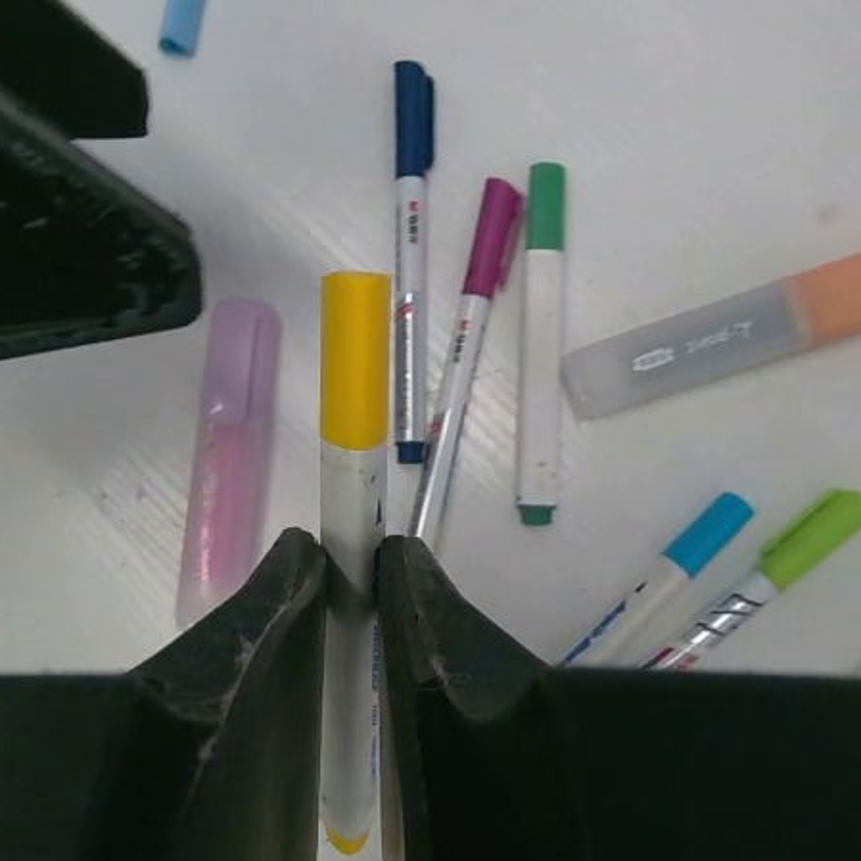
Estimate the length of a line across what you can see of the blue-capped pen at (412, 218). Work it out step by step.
Real span ≈ 13.9 cm
Edges: (411, 463), (414, 62)
Apparent span = √((414 − 411)² + (463 − 62)²) = 401 px
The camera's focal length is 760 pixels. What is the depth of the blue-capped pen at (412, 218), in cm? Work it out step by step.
Distance from the camera = focal length × real span / apparent span = 760 × 13.9 / 401 = 26.3 cm
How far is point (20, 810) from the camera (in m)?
0.030
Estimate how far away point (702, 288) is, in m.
0.255
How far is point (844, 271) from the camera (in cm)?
23.6
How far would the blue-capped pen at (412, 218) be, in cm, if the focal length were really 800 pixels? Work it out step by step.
Distance from the camera = focal length × real span / apparent span = 800 × 13.9 / 401 = 27.7 cm
